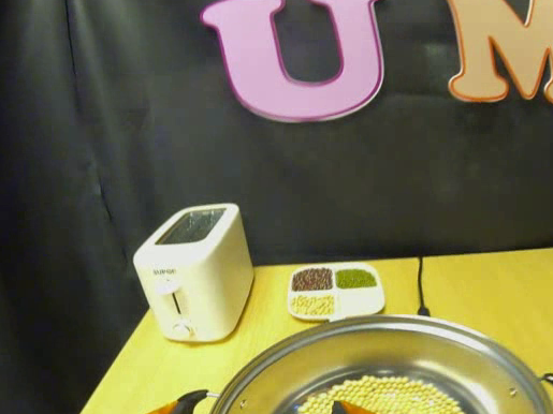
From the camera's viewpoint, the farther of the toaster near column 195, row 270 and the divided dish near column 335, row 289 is the divided dish.
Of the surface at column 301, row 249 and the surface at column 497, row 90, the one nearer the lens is the surface at column 497, row 90.
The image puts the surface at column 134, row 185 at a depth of 62.4 cm.
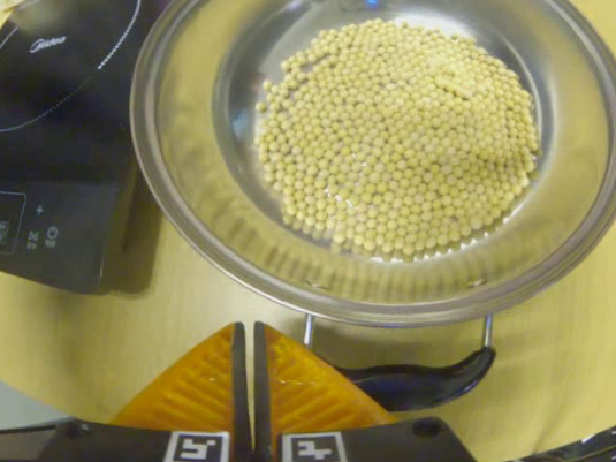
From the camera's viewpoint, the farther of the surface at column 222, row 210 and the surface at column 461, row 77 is the surface at column 461, row 77.
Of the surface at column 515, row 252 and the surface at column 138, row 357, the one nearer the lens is the surface at column 515, row 252.
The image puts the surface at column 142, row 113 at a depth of 17.4 cm.
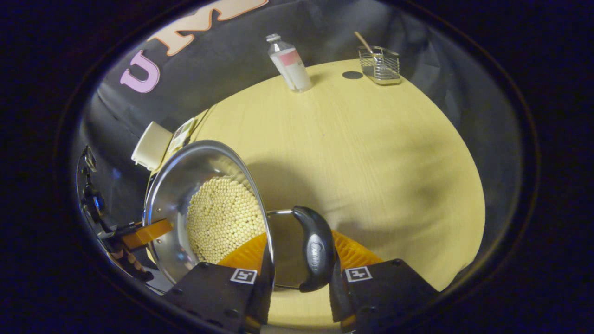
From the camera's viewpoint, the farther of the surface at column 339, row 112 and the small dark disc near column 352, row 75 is the small dark disc near column 352, row 75.
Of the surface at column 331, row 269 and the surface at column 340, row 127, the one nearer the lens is the surface at column 331, row 269.
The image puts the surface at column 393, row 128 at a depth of 21.3 cm.
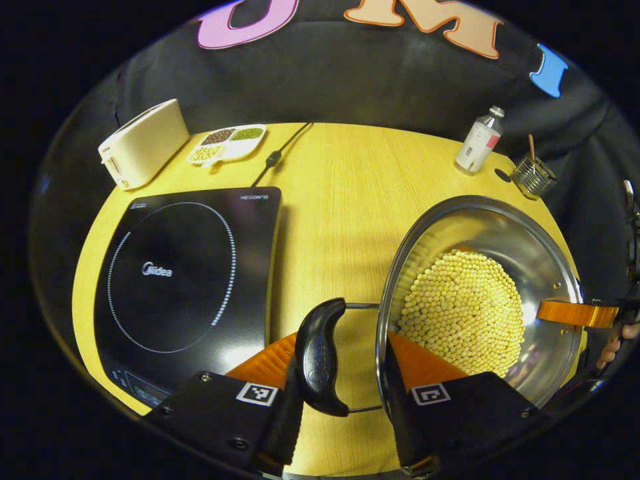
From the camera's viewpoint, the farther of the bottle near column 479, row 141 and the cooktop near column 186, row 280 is the bottle.
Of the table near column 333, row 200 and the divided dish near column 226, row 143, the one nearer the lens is the table.
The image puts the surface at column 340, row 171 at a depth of 31.9 cm.
